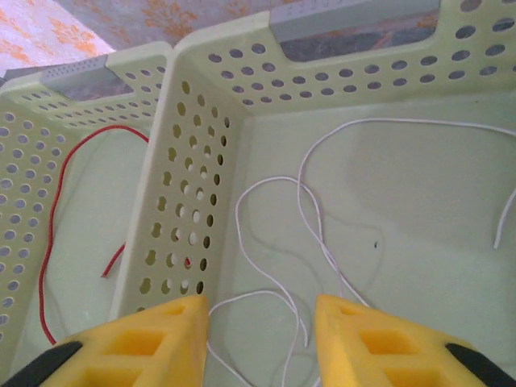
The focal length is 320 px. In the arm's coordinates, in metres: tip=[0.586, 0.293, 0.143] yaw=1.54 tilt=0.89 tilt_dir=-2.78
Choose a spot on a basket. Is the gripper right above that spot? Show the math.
Basket: pixel (43, 122)
Spot straight below the gripper: (340, 307)
Offset right in the picture ≈ -0.265 m
Offset up in the picture ≈ 0.170 m
Picture right, in the arm's axes = (cos(yaw), sin(yaw)) = (cos(1.54), sin(1.54)) = (0.031, 1.000)
Picture up, in the arm's axes = (-sin(yaw), cos(yaw)) = (-1.000, 0.031)
Move = offset right × picture right + offset up × picture up = -0.265 × (0.031, 1.000) + 0.170 × (-1.000, 0.031) = (-0.178, -0.260) m
New position = tip + move = (0.586, 0.293) + (-0.178, -0.260) = (0.408, 0.033) m
Distance to move = √((-0.178)² + (-0.260)²) = 0.315 m
Lined up (within 0.02 m)? 0.315 ≥ 0.02, so no
